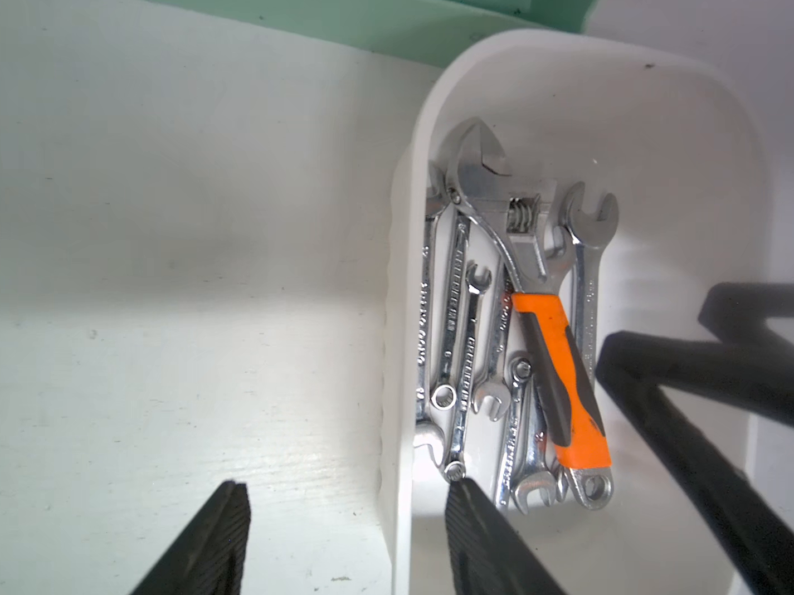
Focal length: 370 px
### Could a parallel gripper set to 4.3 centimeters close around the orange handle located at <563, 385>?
yes

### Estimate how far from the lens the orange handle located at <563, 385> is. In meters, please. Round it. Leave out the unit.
0.20

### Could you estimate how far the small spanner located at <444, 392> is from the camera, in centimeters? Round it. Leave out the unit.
20

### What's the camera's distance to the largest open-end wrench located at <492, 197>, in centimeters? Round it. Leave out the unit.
20

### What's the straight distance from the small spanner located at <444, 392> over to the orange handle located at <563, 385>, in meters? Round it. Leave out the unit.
0.06

